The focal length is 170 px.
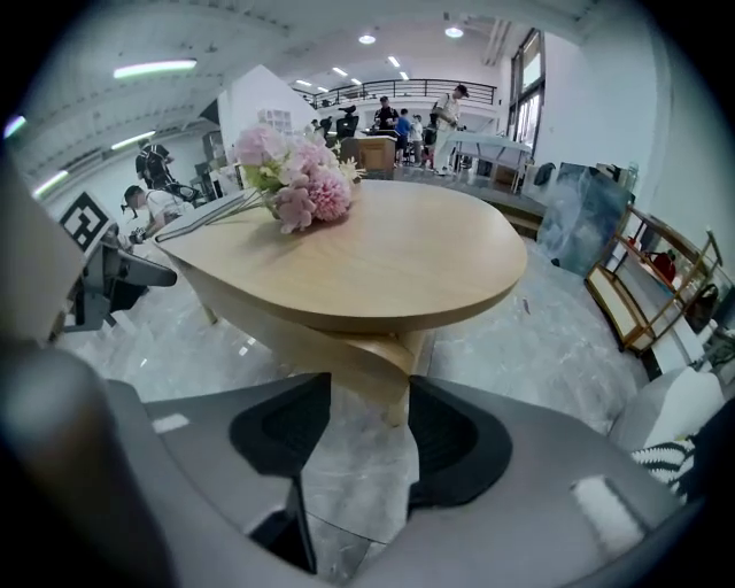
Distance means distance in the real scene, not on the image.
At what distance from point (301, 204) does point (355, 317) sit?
0.128 metres

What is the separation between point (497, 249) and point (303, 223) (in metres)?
0.189

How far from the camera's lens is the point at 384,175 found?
184.0 centimetres

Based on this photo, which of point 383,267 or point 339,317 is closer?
point 339,317

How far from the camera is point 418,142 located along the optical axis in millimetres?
3550

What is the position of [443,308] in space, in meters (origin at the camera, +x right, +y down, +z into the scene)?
(0.039, 0.009, 0.088)

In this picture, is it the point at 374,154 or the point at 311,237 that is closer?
the point at 311,237

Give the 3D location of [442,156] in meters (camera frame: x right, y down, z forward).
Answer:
(1.182, -2.193, 2.269)

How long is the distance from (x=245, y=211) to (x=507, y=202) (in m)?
2.228

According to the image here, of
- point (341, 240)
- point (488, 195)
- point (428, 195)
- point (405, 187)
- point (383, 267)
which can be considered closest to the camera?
point (383, 267)

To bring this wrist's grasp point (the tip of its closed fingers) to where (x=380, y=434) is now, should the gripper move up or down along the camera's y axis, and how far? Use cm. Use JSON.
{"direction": "down", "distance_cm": 30.5}

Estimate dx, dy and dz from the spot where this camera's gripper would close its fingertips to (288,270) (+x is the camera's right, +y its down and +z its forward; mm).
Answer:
(-51, -68, 10)

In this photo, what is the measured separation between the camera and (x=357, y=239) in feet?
0.489

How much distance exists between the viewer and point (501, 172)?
87.56 inches

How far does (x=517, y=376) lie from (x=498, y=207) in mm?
1812

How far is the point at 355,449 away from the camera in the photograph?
0.332 m

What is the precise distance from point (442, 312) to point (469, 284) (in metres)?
0.033

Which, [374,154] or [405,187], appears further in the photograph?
[374,154]

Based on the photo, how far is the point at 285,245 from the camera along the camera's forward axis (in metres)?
0.148

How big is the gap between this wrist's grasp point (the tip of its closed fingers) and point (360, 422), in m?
0.397

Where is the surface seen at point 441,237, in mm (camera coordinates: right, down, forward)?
(68, -52, 154)

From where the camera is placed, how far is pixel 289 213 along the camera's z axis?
15.3 centimetres

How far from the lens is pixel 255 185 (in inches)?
5.32

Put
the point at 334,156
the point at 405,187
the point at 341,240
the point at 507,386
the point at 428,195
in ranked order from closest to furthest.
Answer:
the point at 341,240, the point at 334,156, the point at 428,195, the point at 405,187, the point at 507,386

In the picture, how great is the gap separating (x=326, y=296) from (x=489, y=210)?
30.7 cm

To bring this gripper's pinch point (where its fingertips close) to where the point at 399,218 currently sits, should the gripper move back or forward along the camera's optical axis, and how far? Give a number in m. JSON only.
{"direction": "forward", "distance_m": 0.084}

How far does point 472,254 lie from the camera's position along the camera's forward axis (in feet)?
0.426
